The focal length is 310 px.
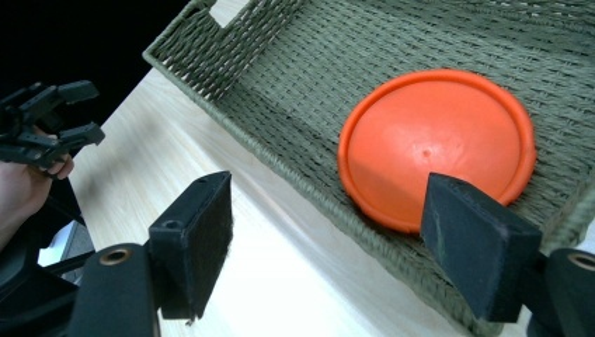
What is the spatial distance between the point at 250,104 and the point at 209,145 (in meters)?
0.08

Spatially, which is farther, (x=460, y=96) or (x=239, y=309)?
(x=239, y=309)

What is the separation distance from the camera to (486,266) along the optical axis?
0.07 meters

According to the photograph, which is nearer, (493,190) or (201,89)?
(493,190)

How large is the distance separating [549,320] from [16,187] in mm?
533

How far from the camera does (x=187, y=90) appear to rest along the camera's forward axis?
0.872 feet

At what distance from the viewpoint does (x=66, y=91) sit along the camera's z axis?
40.8 cm

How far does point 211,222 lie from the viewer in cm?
8.1

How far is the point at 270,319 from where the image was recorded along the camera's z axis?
27.4 centimetres

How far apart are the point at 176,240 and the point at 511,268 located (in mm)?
75

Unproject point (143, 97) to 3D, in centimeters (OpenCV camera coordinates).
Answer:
(-27.3, -12.6, 54.2)

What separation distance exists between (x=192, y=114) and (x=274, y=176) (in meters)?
0.20

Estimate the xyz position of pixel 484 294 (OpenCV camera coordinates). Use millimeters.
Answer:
(45, 30, 73)

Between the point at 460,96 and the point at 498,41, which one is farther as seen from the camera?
the point at 498,41

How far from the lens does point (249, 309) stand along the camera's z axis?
0.29 metres

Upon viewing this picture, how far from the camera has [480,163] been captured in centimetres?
23.3

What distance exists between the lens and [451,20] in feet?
1.03

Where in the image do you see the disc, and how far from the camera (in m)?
[437,145], 0.251 m
